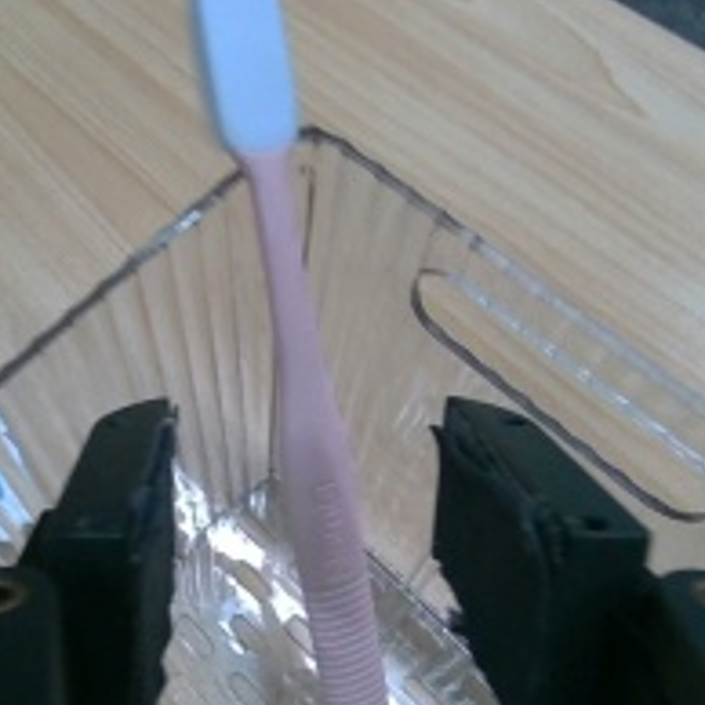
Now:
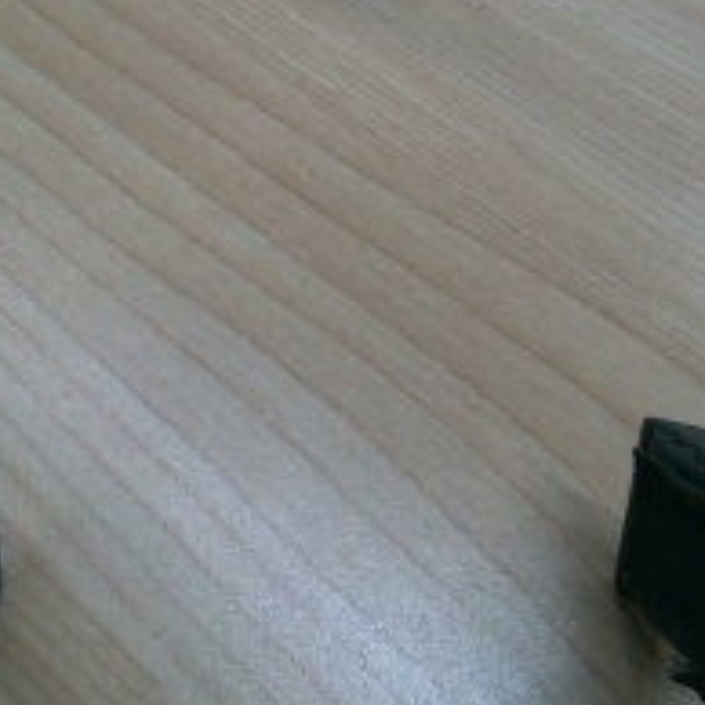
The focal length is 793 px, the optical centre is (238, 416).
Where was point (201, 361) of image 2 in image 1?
out of view
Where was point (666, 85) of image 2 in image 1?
out of view
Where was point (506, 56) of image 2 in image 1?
out of view
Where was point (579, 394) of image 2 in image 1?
out of view
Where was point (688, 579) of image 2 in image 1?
on the gripper
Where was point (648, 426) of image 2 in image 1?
on the gripper
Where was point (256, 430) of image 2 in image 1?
out of view
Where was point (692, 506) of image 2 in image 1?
on the gripper
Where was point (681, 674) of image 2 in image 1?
on the gripper
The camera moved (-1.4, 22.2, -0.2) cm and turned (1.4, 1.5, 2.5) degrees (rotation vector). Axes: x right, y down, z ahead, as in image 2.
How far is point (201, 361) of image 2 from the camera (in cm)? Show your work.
In image 1: out of view, so can't triangulate
Depth ~ 11.9 cm
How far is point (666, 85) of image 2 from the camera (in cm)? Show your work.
In image 1: out of view, so can't triangulate
Depth ~ 14.7 cm
